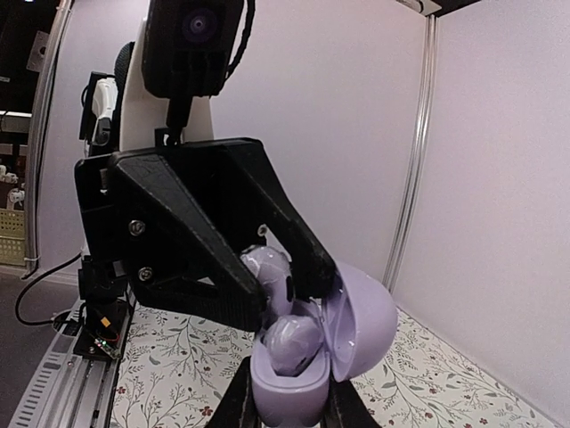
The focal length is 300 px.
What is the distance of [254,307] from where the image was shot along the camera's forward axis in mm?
77

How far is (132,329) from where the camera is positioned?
1.633ft

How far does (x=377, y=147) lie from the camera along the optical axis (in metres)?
0.823

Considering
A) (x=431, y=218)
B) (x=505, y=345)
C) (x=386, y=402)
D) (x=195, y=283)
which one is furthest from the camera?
(x=431, y=218)

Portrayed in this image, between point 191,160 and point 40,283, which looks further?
point 40,283

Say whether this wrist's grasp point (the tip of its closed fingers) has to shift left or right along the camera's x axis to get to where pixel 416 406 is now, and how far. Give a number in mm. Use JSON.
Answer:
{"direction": "right", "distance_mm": 219}

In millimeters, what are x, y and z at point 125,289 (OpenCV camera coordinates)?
(-270, 129, 450)

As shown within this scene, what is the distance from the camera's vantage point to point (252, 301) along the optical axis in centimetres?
7.7

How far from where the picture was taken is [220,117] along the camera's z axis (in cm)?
67.5

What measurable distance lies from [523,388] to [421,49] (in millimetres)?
969

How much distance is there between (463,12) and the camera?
2.203ft

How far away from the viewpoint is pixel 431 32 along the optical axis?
785 millimetres

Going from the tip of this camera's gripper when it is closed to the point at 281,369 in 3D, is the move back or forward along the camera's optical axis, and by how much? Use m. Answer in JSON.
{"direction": "back", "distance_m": 0.030}

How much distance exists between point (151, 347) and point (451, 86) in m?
0.977

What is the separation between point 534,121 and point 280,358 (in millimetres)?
738

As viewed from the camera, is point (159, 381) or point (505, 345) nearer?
point (159, 381)

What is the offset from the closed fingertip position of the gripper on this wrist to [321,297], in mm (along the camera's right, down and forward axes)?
(10, -25, 2)

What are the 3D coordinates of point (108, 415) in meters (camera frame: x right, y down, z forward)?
(-0.233, 0.266, 0.288)

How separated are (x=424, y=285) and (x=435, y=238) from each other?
137 millimetres

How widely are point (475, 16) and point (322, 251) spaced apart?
0.953 metres

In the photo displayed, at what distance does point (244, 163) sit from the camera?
0.124m

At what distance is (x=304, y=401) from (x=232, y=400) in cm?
2.0

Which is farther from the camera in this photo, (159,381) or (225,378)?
(225,378)

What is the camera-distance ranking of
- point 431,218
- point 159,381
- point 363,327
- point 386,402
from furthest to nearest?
point 431,218
point 386,402
point 159,381
point 363,327

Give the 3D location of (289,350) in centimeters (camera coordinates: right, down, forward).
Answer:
(0.1, 3.2, 6.5)

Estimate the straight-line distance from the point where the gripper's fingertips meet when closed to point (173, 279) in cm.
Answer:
6.0

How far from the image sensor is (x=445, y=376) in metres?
0.492
